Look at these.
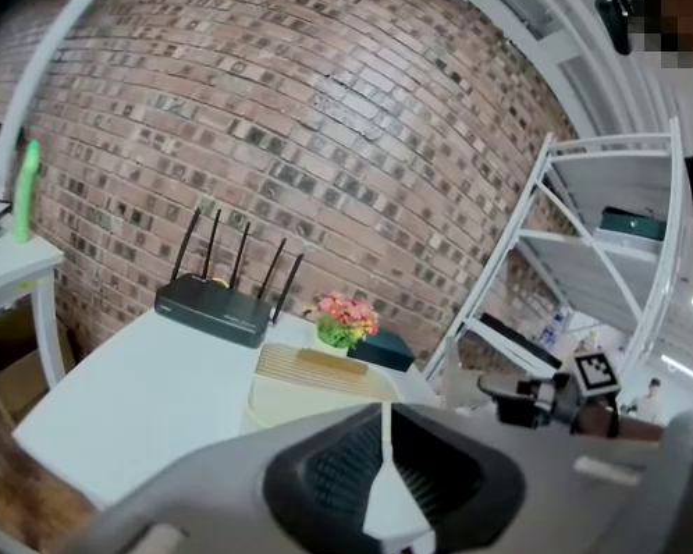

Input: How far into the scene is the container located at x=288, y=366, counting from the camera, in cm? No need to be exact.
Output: It's about 24 centimetres away.
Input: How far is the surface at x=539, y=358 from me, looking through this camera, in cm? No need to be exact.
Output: Somewhere near 45 centimetres.
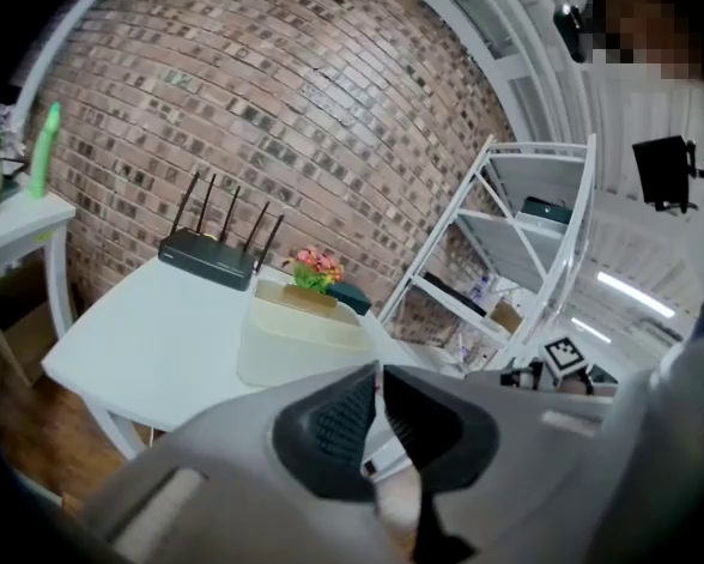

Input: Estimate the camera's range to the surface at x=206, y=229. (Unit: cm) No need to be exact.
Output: The depth is 54 centimetres.
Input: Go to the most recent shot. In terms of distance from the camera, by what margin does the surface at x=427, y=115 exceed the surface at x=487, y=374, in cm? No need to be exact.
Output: Something like 38 centimetres.
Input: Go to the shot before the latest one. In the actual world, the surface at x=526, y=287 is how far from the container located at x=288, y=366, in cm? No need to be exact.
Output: Best guess: 113 centimetres.
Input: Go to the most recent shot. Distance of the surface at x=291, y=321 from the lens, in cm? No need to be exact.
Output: That's 28 centimetres.
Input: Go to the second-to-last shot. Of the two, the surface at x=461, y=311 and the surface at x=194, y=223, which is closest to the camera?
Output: The surface at x=194, y=223 is in front.
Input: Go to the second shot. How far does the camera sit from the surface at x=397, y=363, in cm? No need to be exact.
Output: I'd say 54 centimetres.
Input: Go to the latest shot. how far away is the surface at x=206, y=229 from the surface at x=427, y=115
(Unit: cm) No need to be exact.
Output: Around 103 centimetres.
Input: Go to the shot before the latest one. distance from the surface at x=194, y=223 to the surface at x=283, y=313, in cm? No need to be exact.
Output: Roughly 36 centimetres.
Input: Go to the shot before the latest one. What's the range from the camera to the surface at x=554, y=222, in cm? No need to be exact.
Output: Maybe 77 centimetres.
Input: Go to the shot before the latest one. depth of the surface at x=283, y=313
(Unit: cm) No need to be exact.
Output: Estimated at 66 centimetres.
